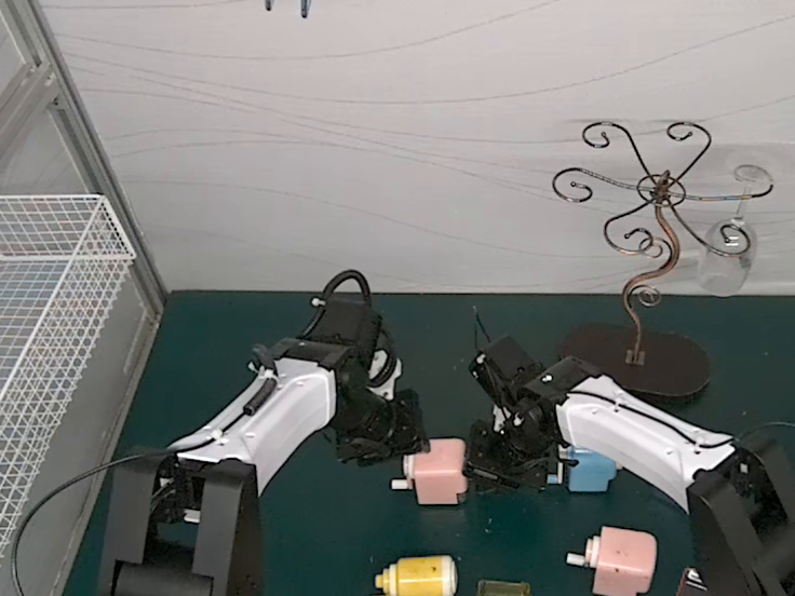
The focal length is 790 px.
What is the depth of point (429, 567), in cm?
86.0
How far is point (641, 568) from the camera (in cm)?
87.4
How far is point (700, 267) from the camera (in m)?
1.027
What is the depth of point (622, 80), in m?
0.996
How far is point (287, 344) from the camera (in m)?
0.739
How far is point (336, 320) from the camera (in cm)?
81.1
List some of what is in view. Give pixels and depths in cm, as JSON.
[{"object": "yellow pencil sharpener", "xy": [423, 588], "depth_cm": 85.6}, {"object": "clear wine glass", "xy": [722, 269], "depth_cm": 102.8}]
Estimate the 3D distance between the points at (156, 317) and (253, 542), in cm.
82.5
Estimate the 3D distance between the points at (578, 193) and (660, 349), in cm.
34.8
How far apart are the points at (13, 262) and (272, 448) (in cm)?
43.2
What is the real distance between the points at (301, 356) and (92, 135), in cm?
54.3
